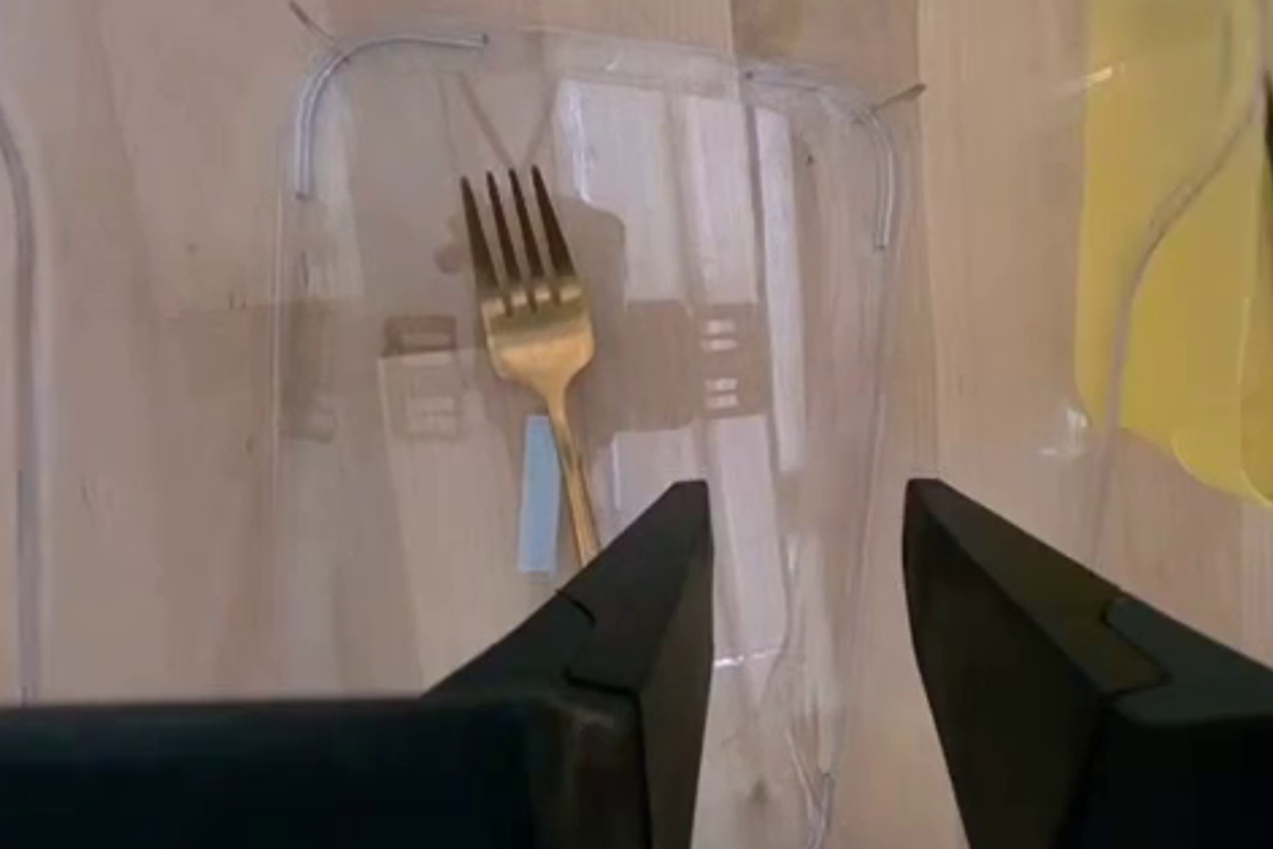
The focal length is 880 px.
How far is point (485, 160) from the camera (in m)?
0.20
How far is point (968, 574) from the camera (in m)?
0.08
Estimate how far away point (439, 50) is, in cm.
20.1
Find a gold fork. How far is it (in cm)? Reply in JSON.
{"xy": [533, 301], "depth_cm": 20.3}
